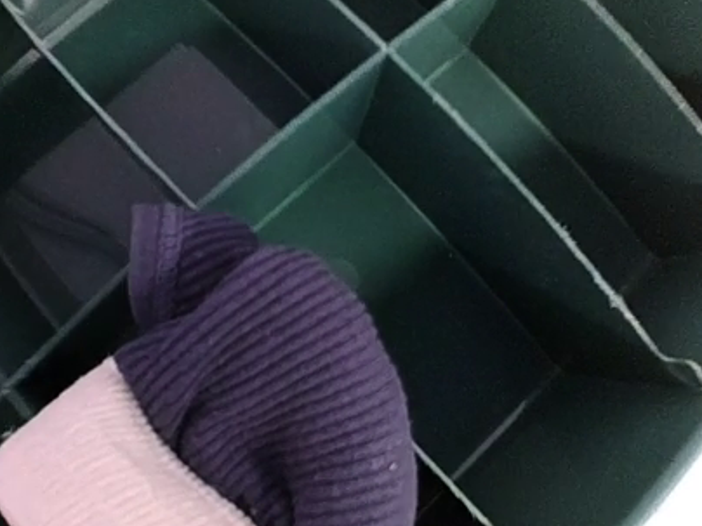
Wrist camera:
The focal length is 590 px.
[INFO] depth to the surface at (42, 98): 7.5 inches
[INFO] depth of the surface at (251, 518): 3.2 inches
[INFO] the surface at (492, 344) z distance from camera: 7.8 inches
